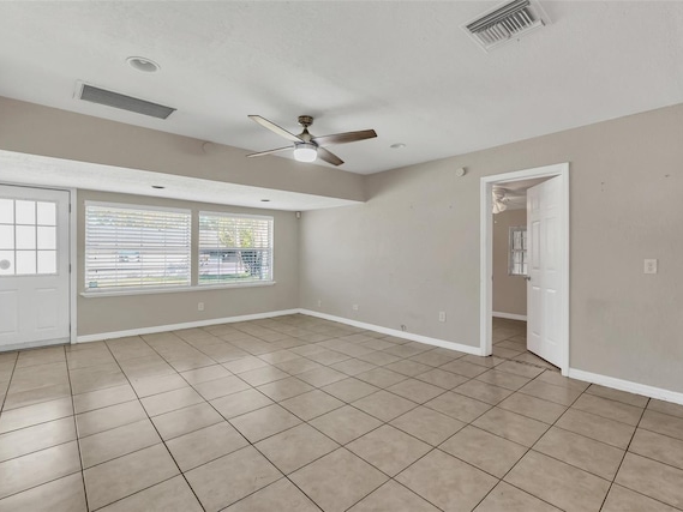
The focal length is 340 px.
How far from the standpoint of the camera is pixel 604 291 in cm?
322

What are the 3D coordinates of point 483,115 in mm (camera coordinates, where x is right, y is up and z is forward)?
(1312, 1296, 3111)

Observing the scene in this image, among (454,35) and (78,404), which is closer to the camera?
(454,35)

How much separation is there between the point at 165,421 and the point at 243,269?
13.5 feet

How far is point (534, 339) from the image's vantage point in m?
4.27

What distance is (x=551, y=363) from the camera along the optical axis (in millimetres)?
3843

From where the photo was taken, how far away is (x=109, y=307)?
16.8ft

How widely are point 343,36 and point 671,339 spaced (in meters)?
3.59

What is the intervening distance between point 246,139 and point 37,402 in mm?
3116

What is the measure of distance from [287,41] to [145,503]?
2669mm

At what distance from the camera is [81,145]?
10.6 feet

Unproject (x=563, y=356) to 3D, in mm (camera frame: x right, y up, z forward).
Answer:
(2322, -1053, 3493)

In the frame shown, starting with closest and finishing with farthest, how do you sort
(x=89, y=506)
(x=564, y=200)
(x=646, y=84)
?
1. (x=89, y=506)
2. (x=646, y=84)
3. (x=564, y=200)

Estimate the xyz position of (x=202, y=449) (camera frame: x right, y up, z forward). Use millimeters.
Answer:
(-915, -1275, 2274)

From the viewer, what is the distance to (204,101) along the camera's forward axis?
9.54 feet

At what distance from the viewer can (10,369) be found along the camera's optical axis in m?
3.78

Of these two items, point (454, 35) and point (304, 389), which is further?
point (304, 389)

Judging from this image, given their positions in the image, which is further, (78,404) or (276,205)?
(276,205)

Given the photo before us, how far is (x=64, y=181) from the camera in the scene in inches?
171

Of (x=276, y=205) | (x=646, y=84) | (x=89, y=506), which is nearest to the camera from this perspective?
(x=89, y=506)

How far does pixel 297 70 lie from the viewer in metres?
2.38

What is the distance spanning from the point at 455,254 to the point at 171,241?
452cm

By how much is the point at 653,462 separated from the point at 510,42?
107 inches
